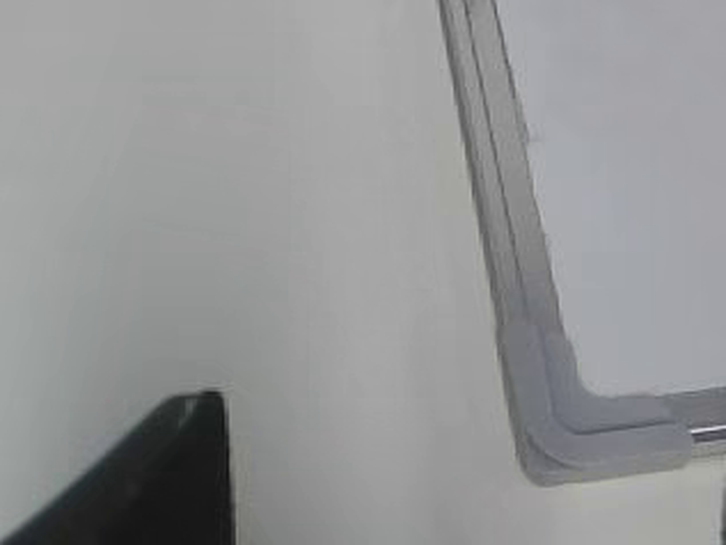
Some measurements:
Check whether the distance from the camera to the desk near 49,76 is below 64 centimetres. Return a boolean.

true

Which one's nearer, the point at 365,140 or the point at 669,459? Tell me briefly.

The point at 669,459, it seems.

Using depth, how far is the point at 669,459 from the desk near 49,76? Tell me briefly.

Around 26.1 centimetres.

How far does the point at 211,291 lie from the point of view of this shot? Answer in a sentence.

The depth is 38.0 centimetres.

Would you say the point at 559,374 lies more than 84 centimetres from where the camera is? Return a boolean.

false

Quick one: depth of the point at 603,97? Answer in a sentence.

Its depth is about 39.9 centimetres.

